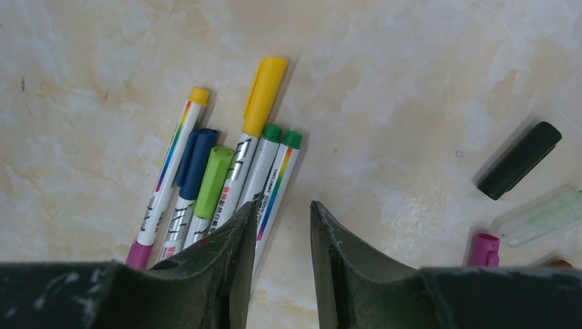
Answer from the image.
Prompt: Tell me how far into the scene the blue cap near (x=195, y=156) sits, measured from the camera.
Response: 16.2 centimetres

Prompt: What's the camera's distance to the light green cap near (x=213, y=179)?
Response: 16.3 centimetres

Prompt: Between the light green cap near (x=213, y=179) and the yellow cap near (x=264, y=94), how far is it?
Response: 5.4 centimetres

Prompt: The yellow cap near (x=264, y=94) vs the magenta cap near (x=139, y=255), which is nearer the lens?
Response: the yellow cap

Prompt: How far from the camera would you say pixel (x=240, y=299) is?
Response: 9.6 centimetres

